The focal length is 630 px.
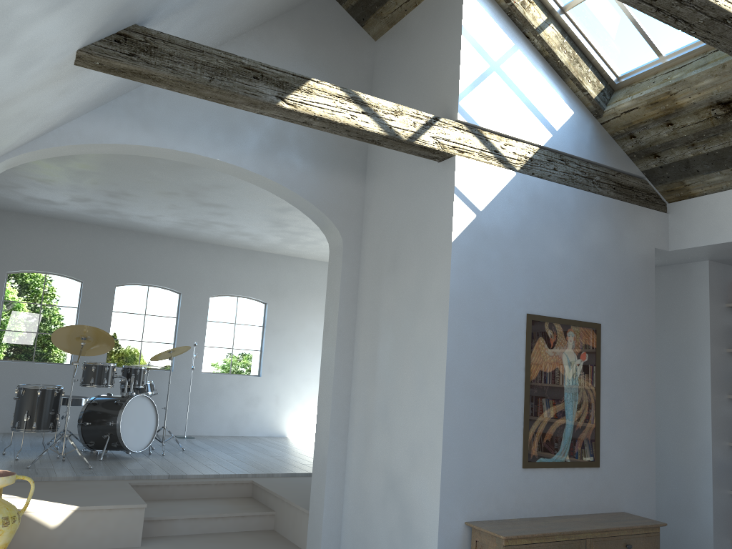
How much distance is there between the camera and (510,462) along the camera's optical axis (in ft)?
13.9

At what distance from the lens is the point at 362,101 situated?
3.98m

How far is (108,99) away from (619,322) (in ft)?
13.4

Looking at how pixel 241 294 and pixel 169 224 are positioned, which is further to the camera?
pixel 241 294

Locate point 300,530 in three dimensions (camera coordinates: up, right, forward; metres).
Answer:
(-2.10, -0.54, 5.21)

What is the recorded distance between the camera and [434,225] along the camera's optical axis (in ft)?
14.4

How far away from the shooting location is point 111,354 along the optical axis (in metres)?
9.18

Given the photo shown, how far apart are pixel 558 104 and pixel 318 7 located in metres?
2.17

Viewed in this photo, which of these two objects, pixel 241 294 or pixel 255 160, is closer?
pixel 255 160

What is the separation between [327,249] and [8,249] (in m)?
4.41

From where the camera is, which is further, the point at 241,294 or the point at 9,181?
the point at 241,294

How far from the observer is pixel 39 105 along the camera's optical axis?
3.61m

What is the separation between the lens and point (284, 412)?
33.6ft

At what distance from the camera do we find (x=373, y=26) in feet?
17.9

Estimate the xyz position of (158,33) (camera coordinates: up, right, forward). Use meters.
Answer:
(1.29, -1.11, 3.39)

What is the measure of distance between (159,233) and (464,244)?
21.0 ft

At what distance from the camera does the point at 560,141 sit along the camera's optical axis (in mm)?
4772

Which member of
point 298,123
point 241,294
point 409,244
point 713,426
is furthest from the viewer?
point 241,294

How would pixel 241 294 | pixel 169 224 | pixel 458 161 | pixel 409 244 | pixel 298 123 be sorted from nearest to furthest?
pixel 298 123
pixel 458 161
pixel 409 244
pixel 169 224
pixel 241 294

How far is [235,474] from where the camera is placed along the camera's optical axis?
6.39m

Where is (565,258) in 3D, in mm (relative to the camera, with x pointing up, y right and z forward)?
(119, 1473, 4674)

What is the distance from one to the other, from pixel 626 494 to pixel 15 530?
4.32 meters

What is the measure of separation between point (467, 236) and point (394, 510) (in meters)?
1.93
